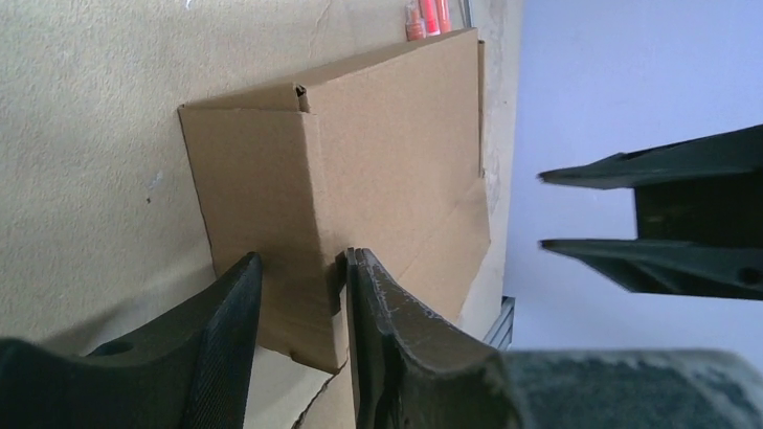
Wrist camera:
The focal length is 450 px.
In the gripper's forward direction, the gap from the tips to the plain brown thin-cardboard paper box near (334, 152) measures 0.016m.
